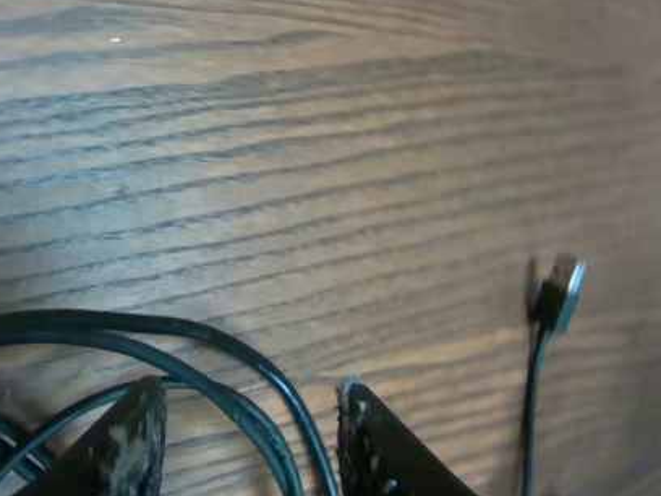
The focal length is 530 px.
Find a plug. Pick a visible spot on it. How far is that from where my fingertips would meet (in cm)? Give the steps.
Where the fingertips would meet: at (255, 408), depth ≈ 9.5 cm
Plug: at (553, 310), depth ≈ 21.4 cm
Ahead = object depth − fingertip depth = 21.4 − 9.5 = 11.9 cm
Right of the fingertips ≈ 12.1 cm
Down from the fingertips ≈ 0.3 cm
Straight-line distance = √(ahead² + right² + down²) = √(11.9² + 12.1² + 0.3²) = 17.0 cm
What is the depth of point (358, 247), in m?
0.19
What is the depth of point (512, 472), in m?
0.21
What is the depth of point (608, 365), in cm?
24.1
